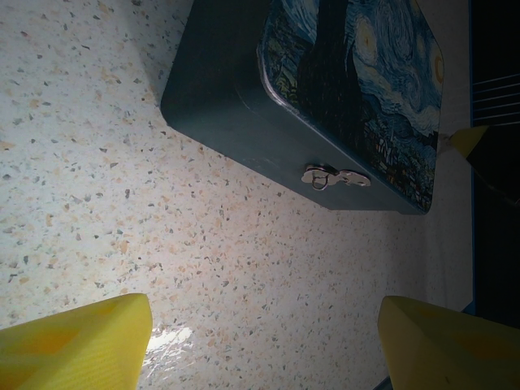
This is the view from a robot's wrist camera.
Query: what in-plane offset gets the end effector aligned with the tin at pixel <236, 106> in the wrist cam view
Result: left: 1.1cm / up: 4.8cm
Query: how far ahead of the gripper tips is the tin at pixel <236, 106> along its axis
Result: 5.5cm
